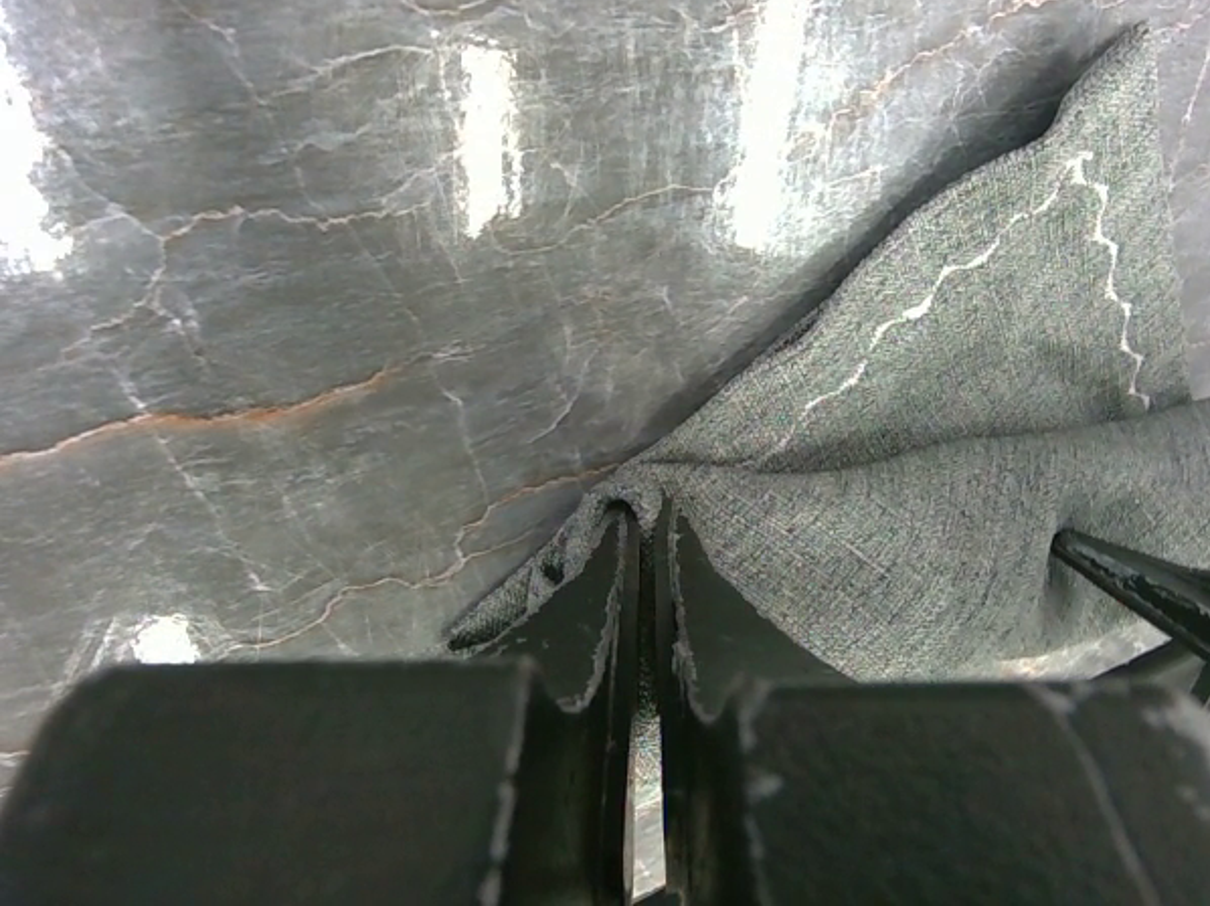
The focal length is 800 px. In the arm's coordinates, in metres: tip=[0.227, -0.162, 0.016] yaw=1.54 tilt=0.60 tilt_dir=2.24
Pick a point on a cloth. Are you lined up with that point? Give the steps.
Cloth: pixel (982, 399)
Spot straight below the gripper: (649, 523)
Gap right in the image ~ 0.096 m
Gap up in the image ~ -0.001 m
Image right, in the arm's axes = (cos(yaw), sin(yaw)) = (cos(1.54), sin(1.54)) = (0.031, 1.000)
Image up, in the arm's axes = (-sin(yaw), cos(yaw)) = (-1.000, 0.031)
Move = gap right * image right + gap up * image up = 0.096 * (0.031, 1.000) + (-0.001) * (-1.000, 0.031) = (0.004, 0.096) m
Target = tip + move = (0.227, -0.162) + (0.004, 0.096) = (0.231, -0.066) m
Length of the move = sqrt(0.004**2 + 0.096**2) = 0.096 m
Lined up (within 0.02 m)? 0.096 >= 0.02, so no
